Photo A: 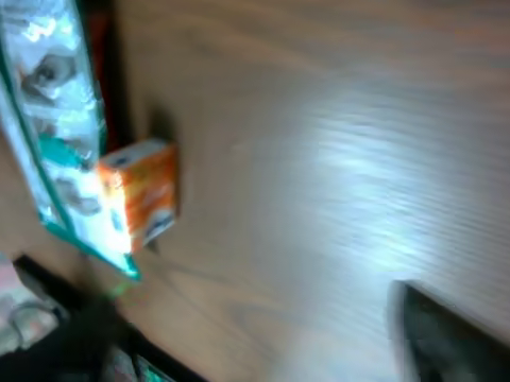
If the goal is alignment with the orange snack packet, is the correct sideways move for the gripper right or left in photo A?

left

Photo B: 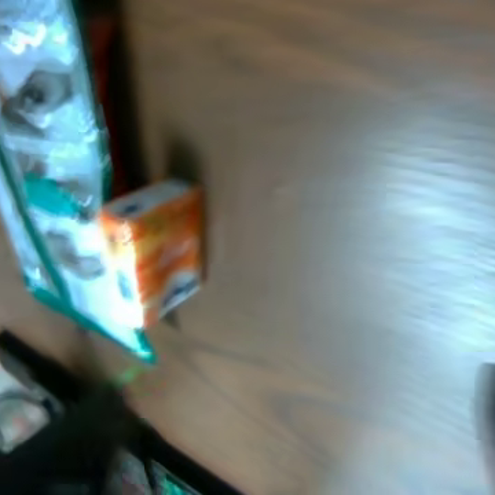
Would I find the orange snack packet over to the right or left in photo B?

left

